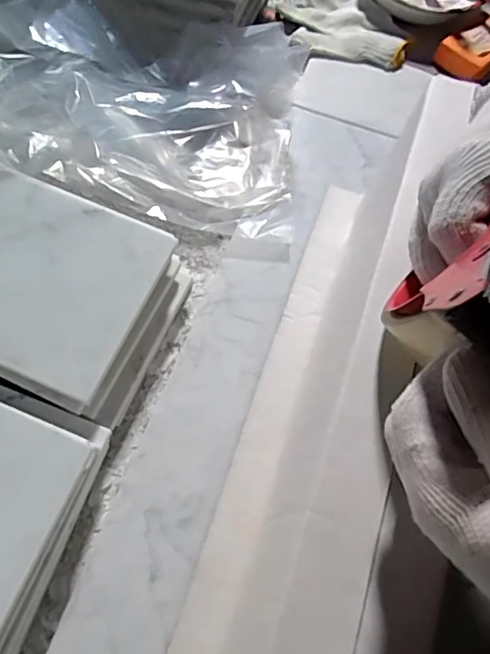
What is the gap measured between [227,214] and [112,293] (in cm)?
16.6

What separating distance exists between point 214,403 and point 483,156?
0.291 m

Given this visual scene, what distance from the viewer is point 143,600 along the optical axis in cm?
40.2

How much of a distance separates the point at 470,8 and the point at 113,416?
2.040 ft

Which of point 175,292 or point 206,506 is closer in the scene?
point 206,506

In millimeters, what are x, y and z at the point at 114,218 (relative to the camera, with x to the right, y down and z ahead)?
(-114, -95, 446)

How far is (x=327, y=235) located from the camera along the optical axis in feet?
1.748

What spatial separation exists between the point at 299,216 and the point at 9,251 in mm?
279

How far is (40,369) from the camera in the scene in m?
0.398

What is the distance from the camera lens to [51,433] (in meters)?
0.378

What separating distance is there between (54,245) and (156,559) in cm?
26.0

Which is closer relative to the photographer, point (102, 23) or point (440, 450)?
point (440, 450)

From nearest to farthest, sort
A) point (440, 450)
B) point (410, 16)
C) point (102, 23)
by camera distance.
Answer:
point (440, 450) → point (102, 23) → point (410, 16)

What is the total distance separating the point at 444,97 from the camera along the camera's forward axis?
40.1 cm

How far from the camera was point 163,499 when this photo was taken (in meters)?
0.435

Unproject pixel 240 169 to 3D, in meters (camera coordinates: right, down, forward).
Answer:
(-0.007, -0.172, 0.562)

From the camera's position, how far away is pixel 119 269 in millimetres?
429

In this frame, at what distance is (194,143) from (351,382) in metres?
0.370

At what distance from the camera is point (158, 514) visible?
1.411 feet

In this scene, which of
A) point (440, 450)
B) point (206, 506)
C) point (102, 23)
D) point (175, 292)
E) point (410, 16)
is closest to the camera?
point (440, 450)

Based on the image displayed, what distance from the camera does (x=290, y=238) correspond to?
0.522 m

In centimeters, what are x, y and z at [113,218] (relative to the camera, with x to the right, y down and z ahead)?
(-11.5, -9.5, 44.7)
